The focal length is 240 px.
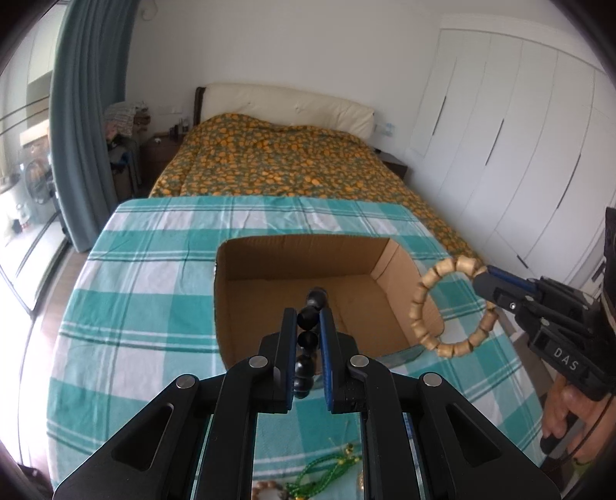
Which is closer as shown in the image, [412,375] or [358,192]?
[412,375]

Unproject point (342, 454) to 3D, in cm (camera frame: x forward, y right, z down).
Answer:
(21.0, 4.5, 24.1)

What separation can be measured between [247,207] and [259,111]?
1.701 meters

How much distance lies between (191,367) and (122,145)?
6.774 feet

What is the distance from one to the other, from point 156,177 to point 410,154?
282.2 cm

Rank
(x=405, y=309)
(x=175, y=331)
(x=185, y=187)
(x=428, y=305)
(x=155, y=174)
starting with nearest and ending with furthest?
(x=175, y=331) < (x=428, y=305) < (x=405, y=309) < (x=185, y=187) < (x=155, y=174)

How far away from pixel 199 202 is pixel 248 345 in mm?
400

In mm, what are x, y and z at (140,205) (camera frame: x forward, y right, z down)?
(489, -419, -124)

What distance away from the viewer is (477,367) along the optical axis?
321 mm

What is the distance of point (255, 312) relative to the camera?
343mm

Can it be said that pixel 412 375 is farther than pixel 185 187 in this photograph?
No

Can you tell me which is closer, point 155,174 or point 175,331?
point 175,331

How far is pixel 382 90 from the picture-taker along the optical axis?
79.43 inches

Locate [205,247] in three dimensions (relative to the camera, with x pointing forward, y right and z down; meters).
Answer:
(0.429, -0.194, -0.015)

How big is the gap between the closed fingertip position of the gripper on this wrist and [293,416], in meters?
0.198

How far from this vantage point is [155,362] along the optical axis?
0.247 metres

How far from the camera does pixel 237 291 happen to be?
1.190 feet

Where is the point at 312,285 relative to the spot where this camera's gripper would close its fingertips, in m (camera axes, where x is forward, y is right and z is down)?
(0.277, 0.011, 0.019)

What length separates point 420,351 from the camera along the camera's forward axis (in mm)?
289

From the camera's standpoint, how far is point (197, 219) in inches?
19.36

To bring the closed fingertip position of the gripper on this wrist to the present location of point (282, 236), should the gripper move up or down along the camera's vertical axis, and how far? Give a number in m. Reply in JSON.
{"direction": "up", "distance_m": 0.061}

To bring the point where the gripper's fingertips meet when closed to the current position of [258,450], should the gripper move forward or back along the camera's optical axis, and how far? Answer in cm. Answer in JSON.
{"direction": "forward", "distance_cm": 7.0}

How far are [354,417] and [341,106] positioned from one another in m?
2.380

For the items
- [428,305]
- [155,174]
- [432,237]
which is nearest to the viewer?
[428,305]

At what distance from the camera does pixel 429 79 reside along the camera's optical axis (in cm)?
192.0

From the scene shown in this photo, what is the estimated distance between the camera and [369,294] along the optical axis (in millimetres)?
415

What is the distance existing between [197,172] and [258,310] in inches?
48.98
